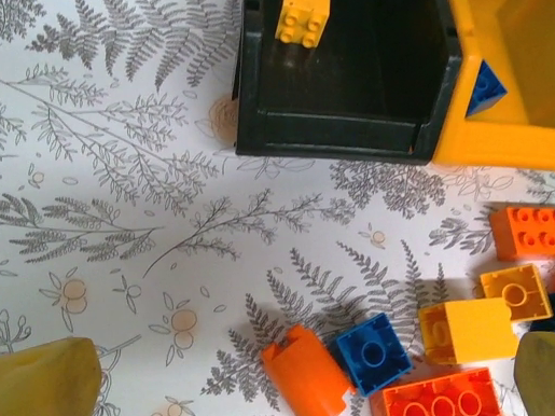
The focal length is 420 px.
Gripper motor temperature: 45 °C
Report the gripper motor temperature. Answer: The gripper motor temperature is 45 °C.
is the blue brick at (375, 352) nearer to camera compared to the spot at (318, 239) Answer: yes
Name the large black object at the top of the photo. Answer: It is an open plastic bin.
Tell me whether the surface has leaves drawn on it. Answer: Yes, it does.
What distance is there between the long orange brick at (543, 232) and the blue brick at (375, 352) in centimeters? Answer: 14.3 centimeters
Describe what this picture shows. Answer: Colourful plastic toy bricks lie on a white surface printed with plants, near a black bin and a yellow bin, with the gripper's fingers at the lower edges.
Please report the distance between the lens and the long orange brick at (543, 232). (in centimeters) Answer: 26.3 centimeters
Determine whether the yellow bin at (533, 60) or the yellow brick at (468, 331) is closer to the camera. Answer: the yellow brick
